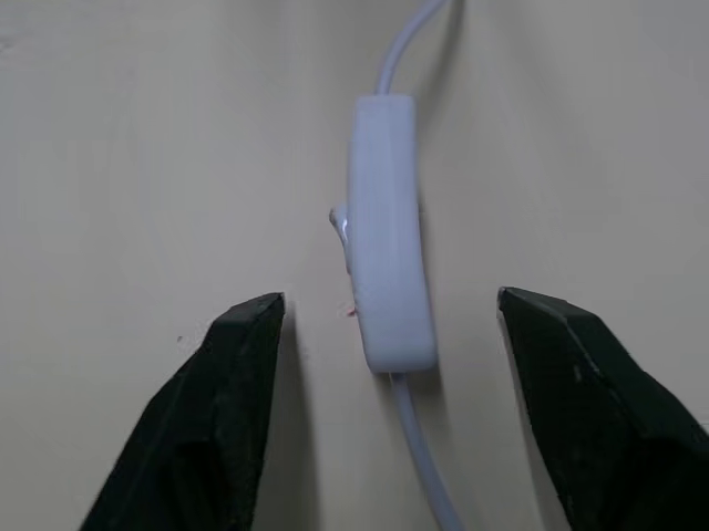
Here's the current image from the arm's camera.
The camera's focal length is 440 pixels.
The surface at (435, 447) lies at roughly 94 millimetres from the camera.
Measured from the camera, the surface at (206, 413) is 62 millimetres away.
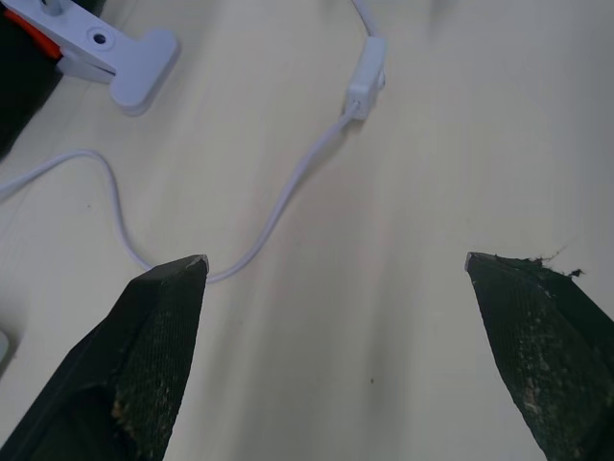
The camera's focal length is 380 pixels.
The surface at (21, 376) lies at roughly 204 millimetres from the camera.
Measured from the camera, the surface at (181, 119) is 257 millimetres away.
